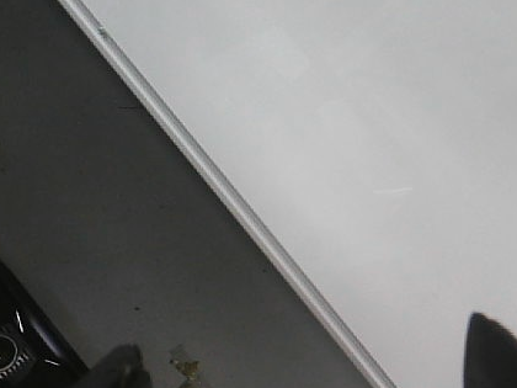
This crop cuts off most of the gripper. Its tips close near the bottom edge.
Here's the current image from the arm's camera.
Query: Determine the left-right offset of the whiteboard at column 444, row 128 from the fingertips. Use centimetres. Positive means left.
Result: -7.8
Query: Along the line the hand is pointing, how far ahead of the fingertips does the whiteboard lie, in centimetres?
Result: 24.8
